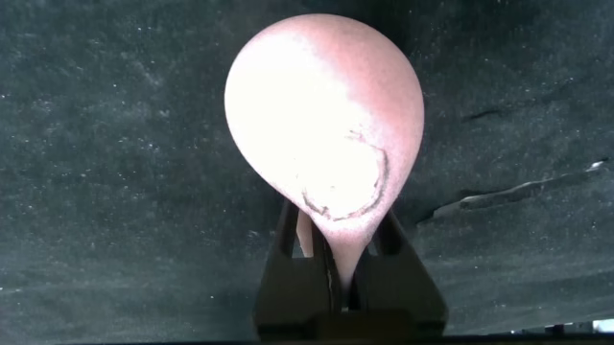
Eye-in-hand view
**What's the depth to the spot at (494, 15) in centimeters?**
10.4 cm, roughly.

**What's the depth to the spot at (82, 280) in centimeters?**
19.0 cm, roughly.

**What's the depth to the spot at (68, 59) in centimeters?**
10.3 cm, roughly.

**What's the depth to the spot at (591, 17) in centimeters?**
10.6 cm, roughly.

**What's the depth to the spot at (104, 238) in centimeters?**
16.4 cm, roughly.

